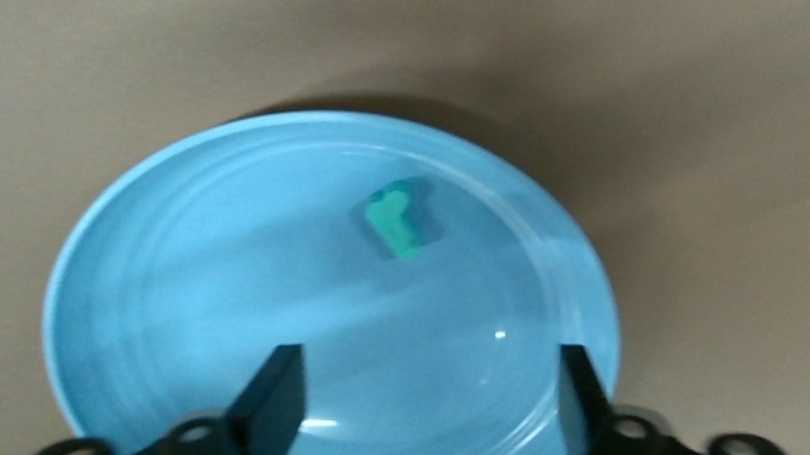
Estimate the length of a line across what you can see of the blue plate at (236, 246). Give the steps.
Physical size ≈ 18.5 cm
Edges: (46, 303), (612, 303)
Apparent size = 612 - 46 = 566 px
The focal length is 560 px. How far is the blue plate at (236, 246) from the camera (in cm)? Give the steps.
Depth = focal length × physical size / apparent size = 560 × 18.5 / 566 = 18.3 cm
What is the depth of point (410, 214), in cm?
19.9
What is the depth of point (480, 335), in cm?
22.0
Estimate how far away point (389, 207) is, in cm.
19.1
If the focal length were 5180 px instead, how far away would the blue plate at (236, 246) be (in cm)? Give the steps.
Depth = focal length × physical size / apparent size = 5180 × 18.5 / 566 = 169.3 cm
